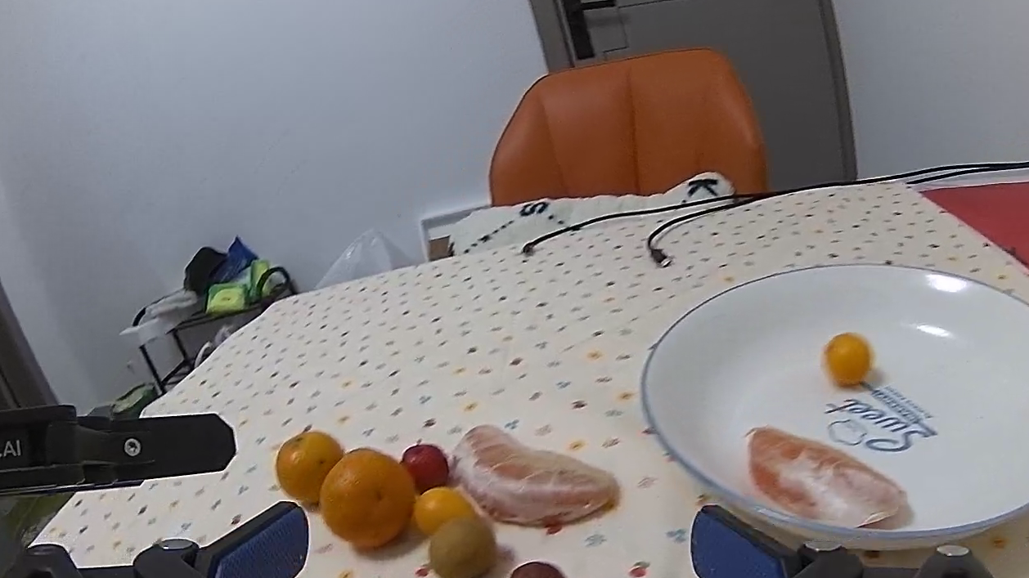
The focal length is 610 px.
Find the depth of the white plate. (in cm) Roughly is fine.
The white plate has a depth from the camera of 21 centimeters.
To pick up the small round orange fruit at (367, 495), how wide is it across? (in cm) Roughly is fine.
Side to side, the width of the small round orange fruit at (367, 495) is about 4 centimeters.
Distance, the white plate at (977, 406) to the peeled segment at (518, 484)? (in cm) Roughly is fine.
In the real scene, the white plate at (977, 406) and the peeled segment at (518, 484) are separated by 21 centimeters, point to point.
I want to know how far the peeled segment at (518, 484) is from the camera. (in cm) Roughly is fine.
The estimated depth of the peeled segment at (518, 484) from the camera is 25 centimeters.
